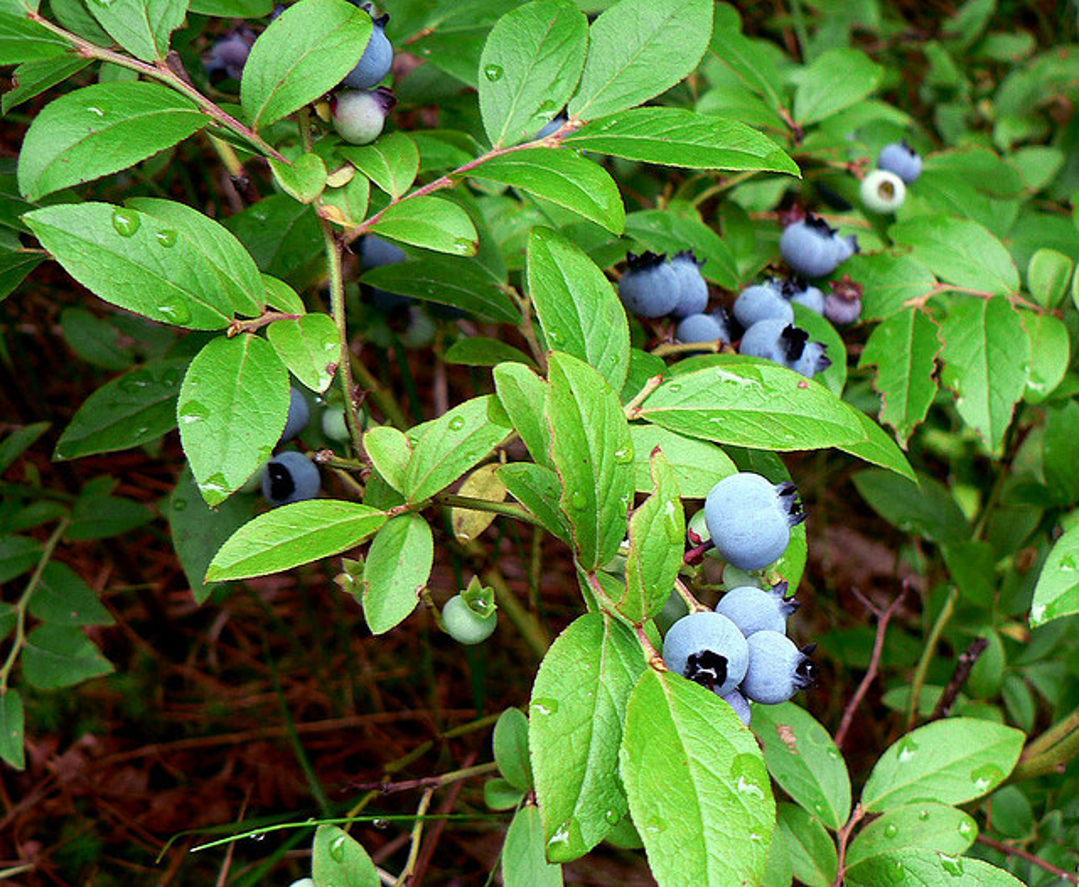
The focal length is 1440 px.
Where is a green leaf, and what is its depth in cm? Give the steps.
Pixel: (582, 732)
Endpoints: (567, 860), (594, 614)
Apparent size = sqrt((594 - 567)**2 + (860 - 614)**2) = 247 px
Real size ~ 2.1 cm
Depth = focal length * real size / apparent size = 1440 * 2.1 / 247 = 12.2 cm
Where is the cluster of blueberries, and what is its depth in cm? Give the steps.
Pixel: (744, 611)
Endpoints: (744, 722), (751, 473)
Apparent size = sqrt((751 - 744)**2 + (722 - 473)**2) = 249 px
Real size ~ 2.3 cm
Depth = focal length * real size / apparent size = 1440 * 2.3 / 249 = 13.3 cm
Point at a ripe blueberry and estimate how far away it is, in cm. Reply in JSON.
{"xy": [752, 518], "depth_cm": 13.2}
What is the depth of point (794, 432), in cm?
14.0
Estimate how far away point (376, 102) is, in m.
0.153
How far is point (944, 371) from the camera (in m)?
0.191
